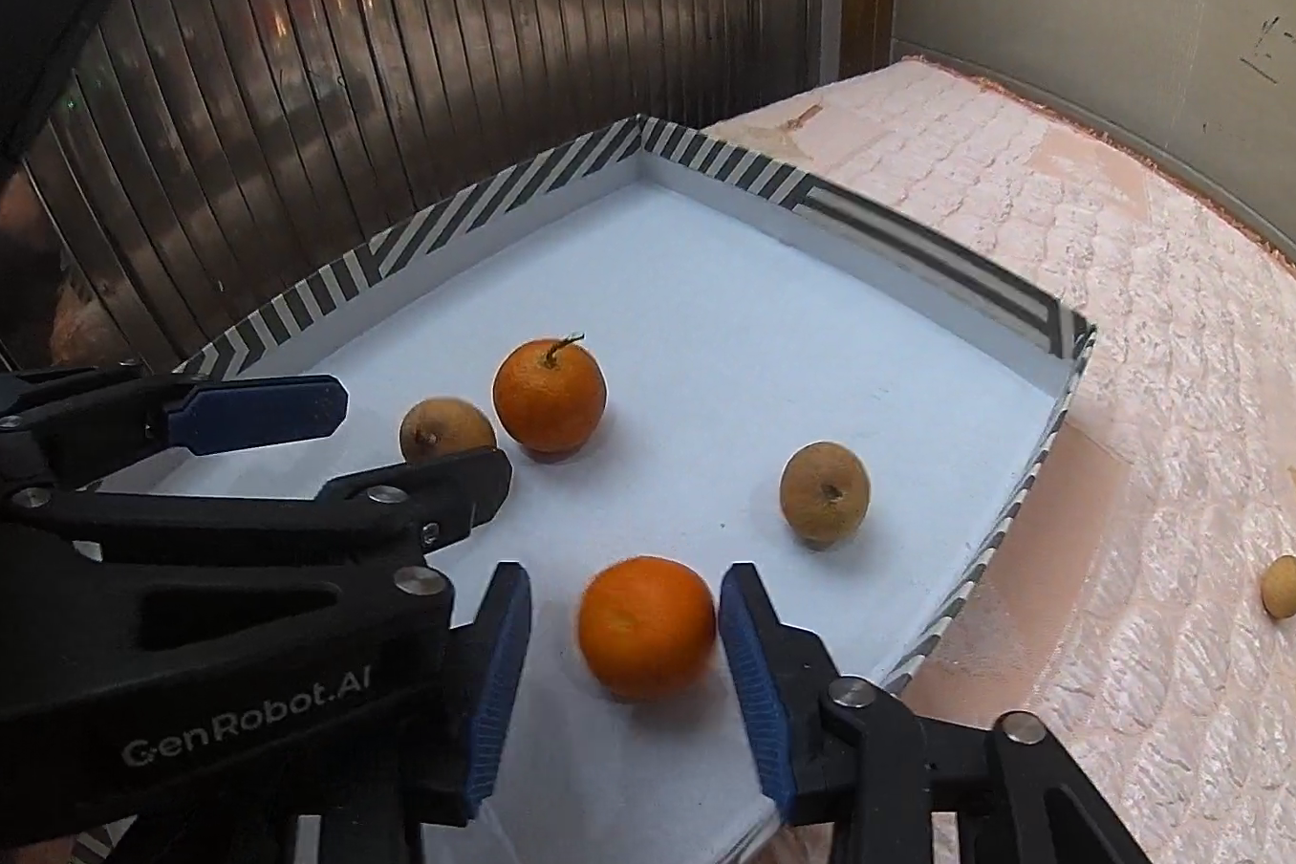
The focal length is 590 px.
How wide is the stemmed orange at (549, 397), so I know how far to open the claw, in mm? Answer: My estimate is 32 mm.
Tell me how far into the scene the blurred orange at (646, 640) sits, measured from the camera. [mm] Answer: Maybe 111 mm.
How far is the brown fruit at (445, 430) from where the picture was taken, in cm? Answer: Maybe 15.6 cm.
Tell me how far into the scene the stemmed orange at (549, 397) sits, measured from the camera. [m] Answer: Roughly 0.156 m from the viewpoint.
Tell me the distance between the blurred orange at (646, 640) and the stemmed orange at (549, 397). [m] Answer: Close to 0.072 m.
